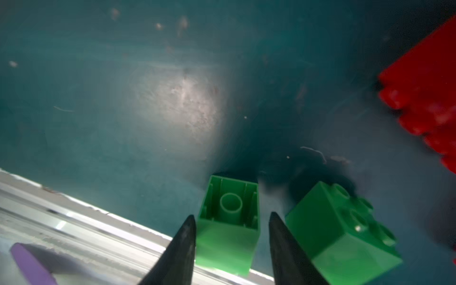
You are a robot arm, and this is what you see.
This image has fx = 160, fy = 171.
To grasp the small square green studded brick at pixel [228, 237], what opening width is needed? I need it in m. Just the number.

0.031

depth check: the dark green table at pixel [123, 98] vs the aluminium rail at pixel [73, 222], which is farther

aluminium rail

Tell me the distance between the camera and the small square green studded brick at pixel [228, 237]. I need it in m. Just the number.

0.079

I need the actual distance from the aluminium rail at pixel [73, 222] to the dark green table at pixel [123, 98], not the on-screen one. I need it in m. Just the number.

0.148

